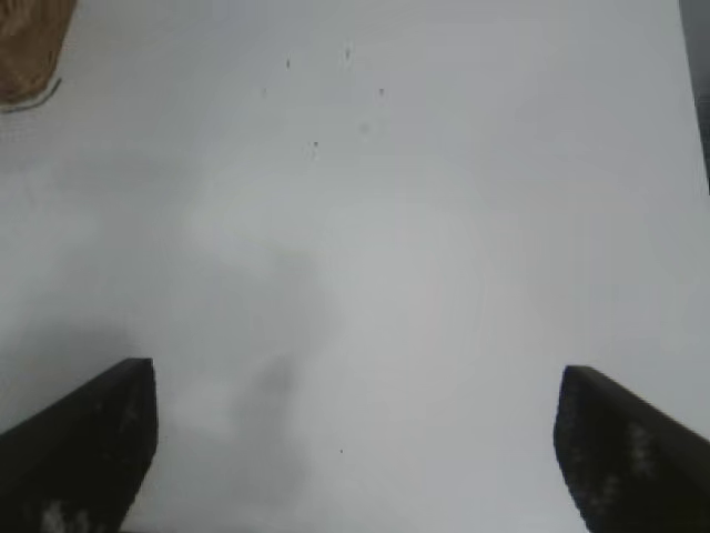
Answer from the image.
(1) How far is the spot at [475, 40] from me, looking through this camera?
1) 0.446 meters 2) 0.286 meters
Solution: 1
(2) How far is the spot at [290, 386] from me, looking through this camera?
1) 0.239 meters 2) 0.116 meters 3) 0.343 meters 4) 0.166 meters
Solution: 3
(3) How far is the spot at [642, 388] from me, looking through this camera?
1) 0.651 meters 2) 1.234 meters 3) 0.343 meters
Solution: 3
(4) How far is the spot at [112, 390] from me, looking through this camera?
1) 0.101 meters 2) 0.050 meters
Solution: 1
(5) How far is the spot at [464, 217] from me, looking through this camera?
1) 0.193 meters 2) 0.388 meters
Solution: 2
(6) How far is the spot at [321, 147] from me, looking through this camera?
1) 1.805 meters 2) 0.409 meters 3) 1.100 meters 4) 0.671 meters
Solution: 2
